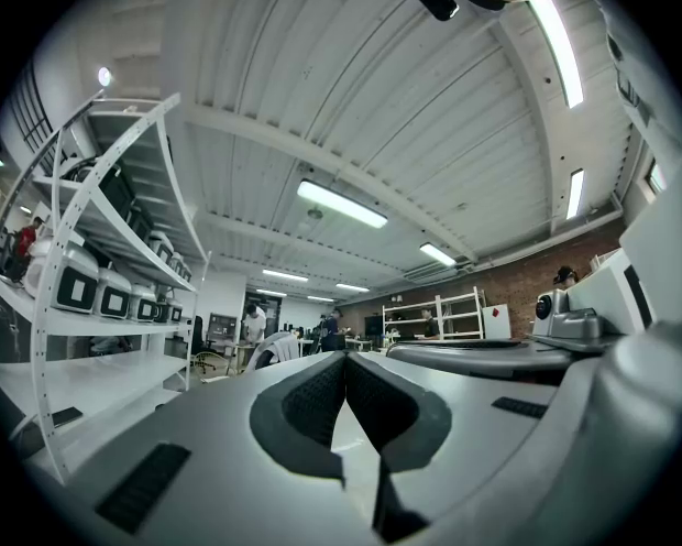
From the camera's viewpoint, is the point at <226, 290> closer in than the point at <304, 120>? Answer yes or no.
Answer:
No
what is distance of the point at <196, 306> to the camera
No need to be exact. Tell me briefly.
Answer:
Depth: 1.7 m.
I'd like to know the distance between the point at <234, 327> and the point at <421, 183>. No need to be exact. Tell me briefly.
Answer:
About 6.2 m.
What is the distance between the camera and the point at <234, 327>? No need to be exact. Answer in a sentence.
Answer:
I'd estimate 4.8 m.
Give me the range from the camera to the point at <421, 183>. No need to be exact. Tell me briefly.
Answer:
Roughly 1.8 m.
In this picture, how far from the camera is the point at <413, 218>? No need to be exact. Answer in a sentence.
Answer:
The depth is 2.2 m.
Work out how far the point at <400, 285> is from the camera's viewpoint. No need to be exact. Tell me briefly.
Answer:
Maybe 5.0 m.
